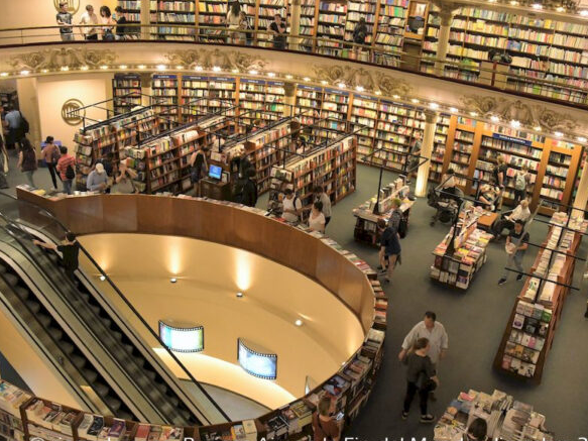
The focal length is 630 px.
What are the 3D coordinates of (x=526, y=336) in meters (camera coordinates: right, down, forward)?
(3.47, 1.73, 9.38)

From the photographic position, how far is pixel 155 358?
11.5 m

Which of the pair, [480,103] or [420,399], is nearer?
[420,399]

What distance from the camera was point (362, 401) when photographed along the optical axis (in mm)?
8385

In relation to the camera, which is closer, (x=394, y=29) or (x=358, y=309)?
(x=358, y=309)

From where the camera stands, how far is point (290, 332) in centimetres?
1273

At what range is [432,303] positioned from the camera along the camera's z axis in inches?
452

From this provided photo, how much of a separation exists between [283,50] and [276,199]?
5.14 m

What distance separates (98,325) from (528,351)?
7.14 metres

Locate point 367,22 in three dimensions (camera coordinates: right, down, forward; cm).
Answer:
(215, -577, 1833)

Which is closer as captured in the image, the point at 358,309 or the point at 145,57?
the point at 358,309

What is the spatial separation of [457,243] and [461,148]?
17.3 ft

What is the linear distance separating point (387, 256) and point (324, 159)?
158 inches

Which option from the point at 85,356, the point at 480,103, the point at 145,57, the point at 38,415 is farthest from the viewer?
the point at 145,57

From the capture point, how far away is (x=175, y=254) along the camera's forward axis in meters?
13.5

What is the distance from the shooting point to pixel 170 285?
45.2 ft

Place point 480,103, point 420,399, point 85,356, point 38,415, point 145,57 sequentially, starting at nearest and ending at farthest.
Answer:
point 38,415 < point 420,399 < point 85,356 < point 480,103 < point 145,57

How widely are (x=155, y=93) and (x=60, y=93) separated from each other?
2.79m

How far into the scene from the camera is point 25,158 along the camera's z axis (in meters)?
14.8

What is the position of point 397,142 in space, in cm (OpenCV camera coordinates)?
(298, -222, 1802)

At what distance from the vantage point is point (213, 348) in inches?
560

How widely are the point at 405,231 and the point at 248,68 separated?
21.9 feet

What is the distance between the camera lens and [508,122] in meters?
14.3
